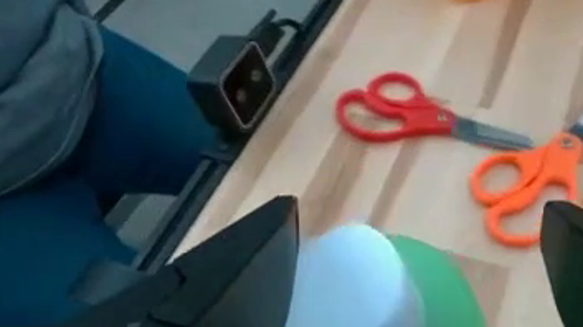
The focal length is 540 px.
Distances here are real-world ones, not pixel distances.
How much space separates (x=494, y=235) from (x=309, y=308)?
0.176 m

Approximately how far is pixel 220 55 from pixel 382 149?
0.115 m

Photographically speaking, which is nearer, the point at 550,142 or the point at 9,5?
the point at 550,142

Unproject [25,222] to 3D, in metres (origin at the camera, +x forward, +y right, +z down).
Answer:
(0.718, -0.322, 0.070)

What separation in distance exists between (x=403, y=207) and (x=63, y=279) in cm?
54.6

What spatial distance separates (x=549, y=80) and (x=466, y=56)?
0.058 metres

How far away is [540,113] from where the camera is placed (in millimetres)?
309

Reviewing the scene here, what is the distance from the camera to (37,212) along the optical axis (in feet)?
2.402

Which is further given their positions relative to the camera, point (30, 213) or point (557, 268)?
point (30, 213)

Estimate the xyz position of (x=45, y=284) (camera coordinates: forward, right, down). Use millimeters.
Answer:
(700, -290, 144)

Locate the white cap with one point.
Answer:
(341,293)

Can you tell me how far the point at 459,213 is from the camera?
28.0cm

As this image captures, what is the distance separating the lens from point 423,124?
12.64 inches

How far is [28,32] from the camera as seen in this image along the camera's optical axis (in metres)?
0.692

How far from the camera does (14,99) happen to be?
68.3 centimetres

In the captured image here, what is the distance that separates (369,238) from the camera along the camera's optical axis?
119 mm

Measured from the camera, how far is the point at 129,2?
2192 millimetres
